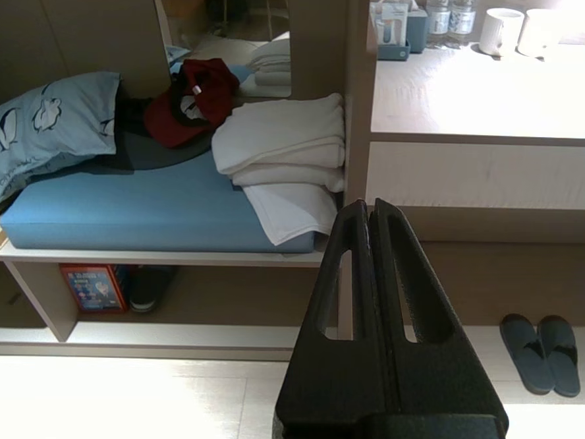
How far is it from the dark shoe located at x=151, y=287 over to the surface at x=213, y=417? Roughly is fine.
423 mm

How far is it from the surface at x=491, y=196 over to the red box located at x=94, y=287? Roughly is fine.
1082 mm

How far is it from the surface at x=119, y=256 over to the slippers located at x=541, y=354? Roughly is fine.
1192 mm

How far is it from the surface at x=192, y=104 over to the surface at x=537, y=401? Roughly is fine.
1260 mm

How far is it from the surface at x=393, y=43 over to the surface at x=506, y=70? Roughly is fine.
272 mm

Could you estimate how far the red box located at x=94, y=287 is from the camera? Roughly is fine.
1266 mm

